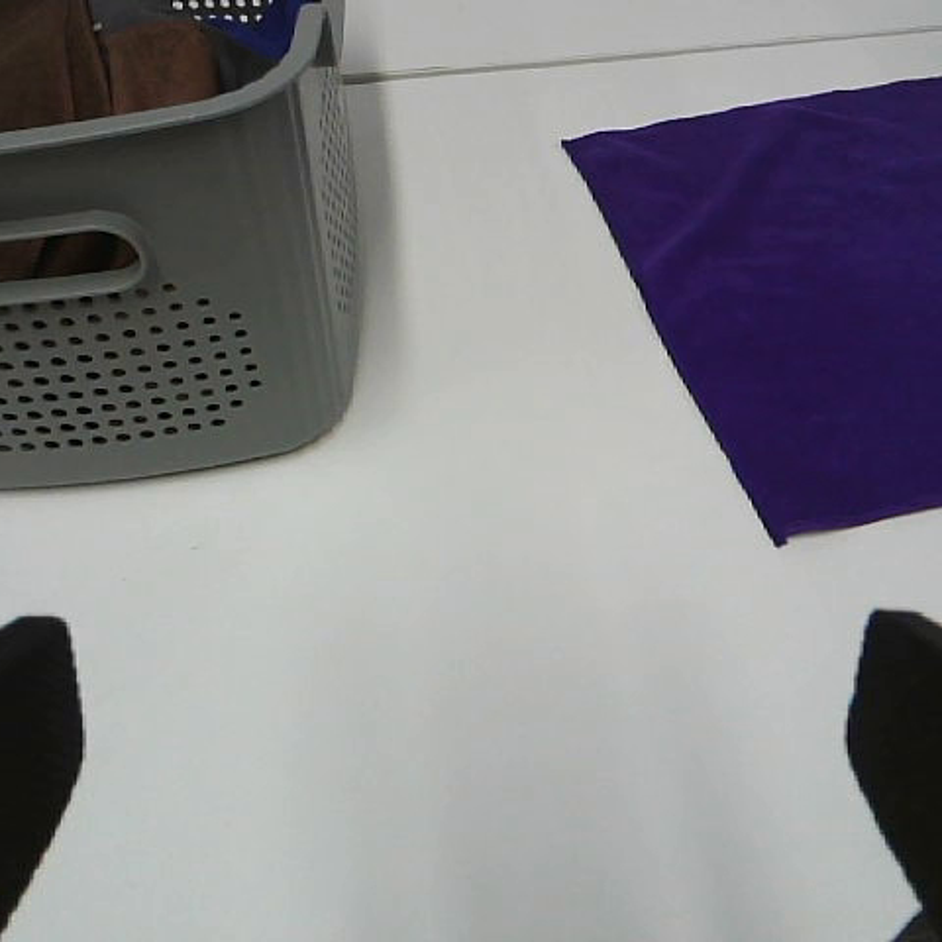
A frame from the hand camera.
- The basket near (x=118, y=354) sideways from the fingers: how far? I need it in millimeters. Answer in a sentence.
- For the fingers to line up with the basket near (x=118, y=354), the hand should shift 136 mm to the left.
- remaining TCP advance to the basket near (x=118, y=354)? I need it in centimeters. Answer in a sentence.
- Counting only the direction the gripper points, the basket near (x=118, y=354) is ahead of the jaw tips by 27.6 cm.
